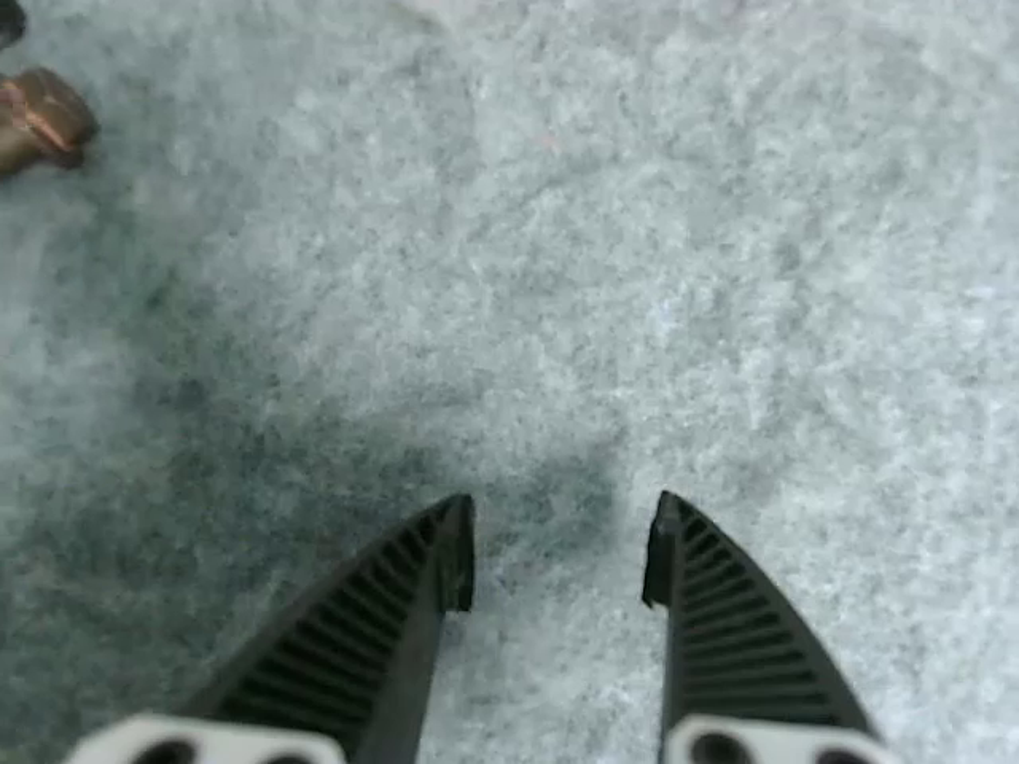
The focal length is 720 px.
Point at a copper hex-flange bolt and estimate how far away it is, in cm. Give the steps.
Pixel: (48, 123)
Endpoints: (48, 70), (48, 159)
Span in the image = 159 − 70 = 89 px
Actual span ≈ 1.7 cm
Depth = focal length × actual span ÷ span in the image = 720 × 1.7 ÷ 89 = 13.8 cm
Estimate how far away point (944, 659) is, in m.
0.131
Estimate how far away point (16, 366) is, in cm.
13.8
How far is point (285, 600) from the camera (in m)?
0.132
